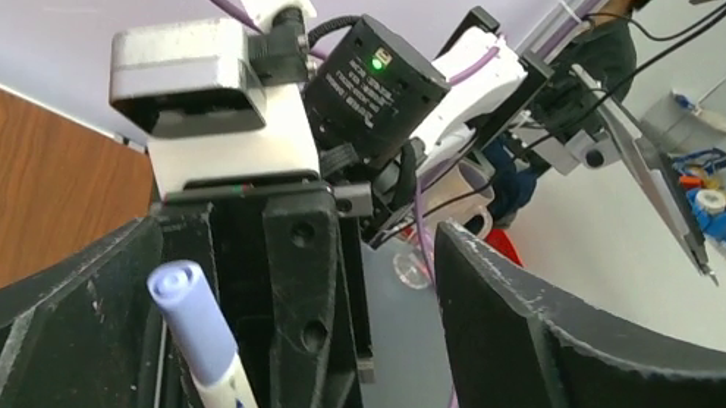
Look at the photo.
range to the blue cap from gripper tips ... 3.6 centimetres
